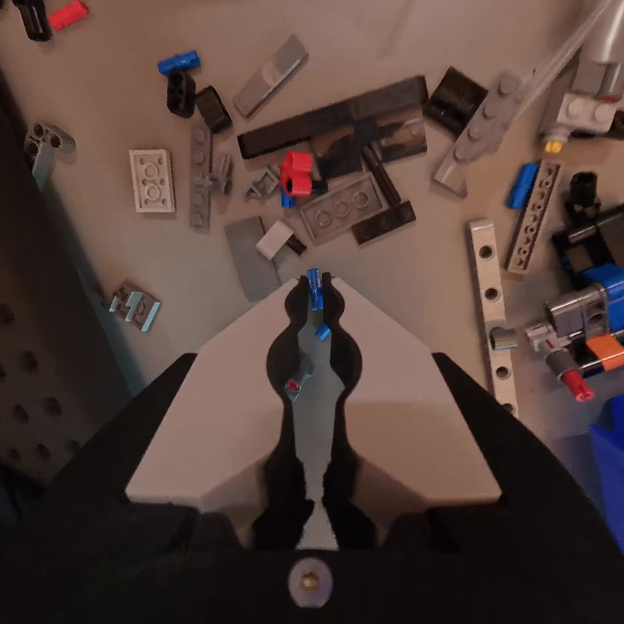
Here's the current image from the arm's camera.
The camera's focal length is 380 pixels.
Question: Who is nearer to the camera, the spot at pixel <376, 121> or the spot at pixel <539, 464>?
Answer: spot at pixel <539, 464>

Question: camera to the spot at pixel <479, 302> distance pls
[cm]
Answer: 15.0

Question: Guess how far the spot at pixel <91, 172> is from the lens. [cm]
Answer: 16.9

